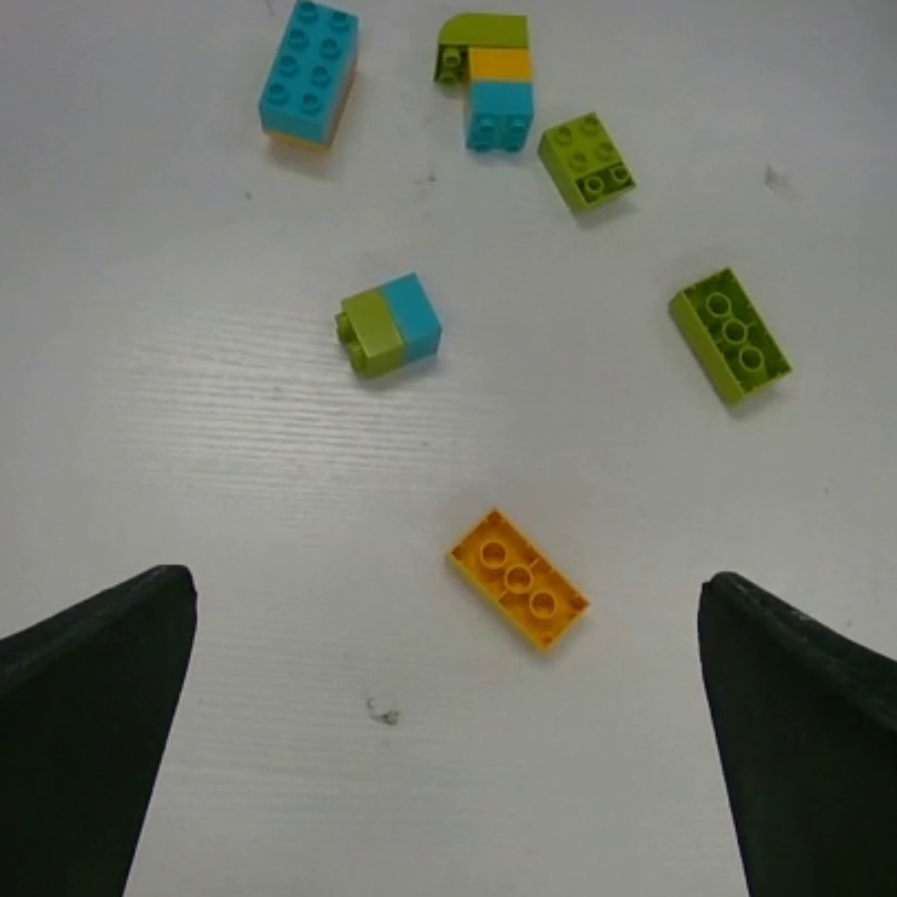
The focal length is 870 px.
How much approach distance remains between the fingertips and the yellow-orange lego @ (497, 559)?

Approximately 148mm.

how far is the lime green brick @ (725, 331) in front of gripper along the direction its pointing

Approximately 255mm.

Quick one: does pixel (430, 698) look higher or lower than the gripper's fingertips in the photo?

Lower.

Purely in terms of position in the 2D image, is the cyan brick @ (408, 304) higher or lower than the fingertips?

Higher.

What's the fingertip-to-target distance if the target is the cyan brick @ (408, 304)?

Approximately 276mm.

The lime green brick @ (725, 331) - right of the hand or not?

Yes.

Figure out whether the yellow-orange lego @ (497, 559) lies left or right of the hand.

Right.

